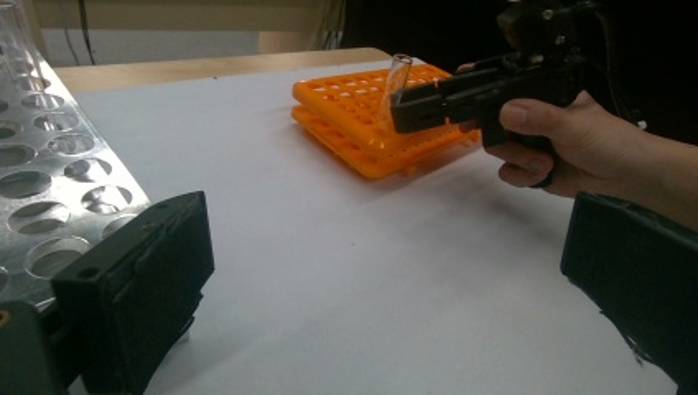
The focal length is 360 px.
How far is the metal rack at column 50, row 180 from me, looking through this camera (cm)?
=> about 15.7 cm
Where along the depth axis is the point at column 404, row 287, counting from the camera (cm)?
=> about 25.0 cm
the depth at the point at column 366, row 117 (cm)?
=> about 32.9 cm
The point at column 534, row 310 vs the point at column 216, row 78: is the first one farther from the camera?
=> no
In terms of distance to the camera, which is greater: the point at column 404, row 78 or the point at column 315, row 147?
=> the point at column 315, row 147
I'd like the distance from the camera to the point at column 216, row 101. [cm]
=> about 38.6 cm
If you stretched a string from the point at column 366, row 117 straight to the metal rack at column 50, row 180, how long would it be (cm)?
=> about 23.6 cm
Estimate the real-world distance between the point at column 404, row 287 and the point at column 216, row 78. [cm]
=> about 33.4 cm
